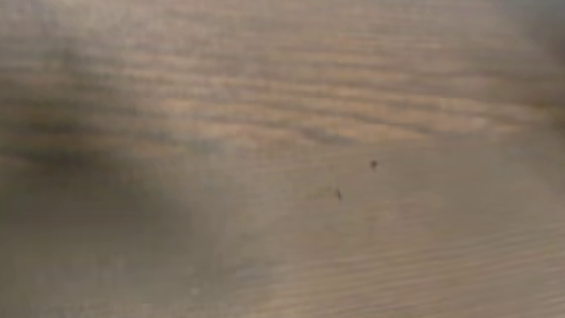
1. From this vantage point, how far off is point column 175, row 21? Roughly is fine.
Estimated at 14 inches.
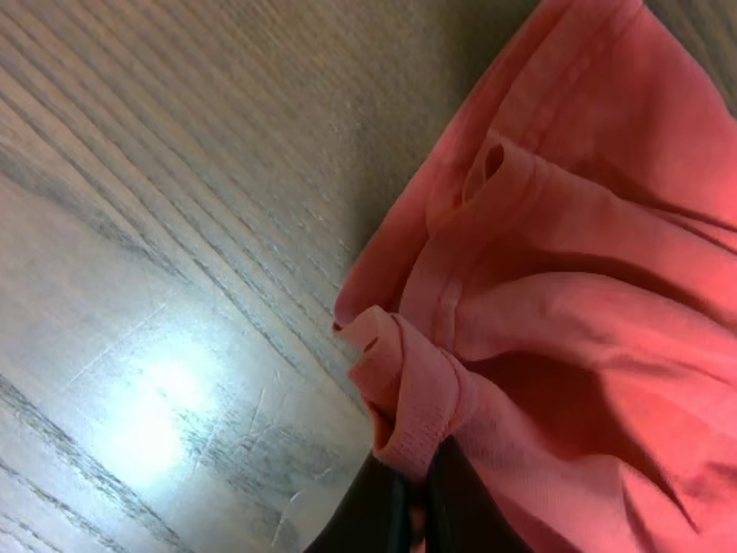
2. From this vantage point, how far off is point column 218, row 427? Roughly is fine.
Estimated at 7 inches.
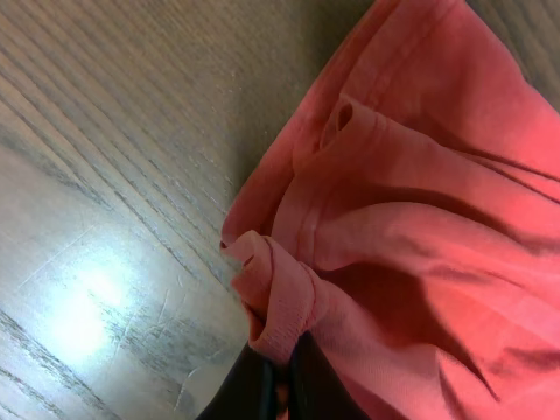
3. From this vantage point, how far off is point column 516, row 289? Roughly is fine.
Estimated at 8 inches.
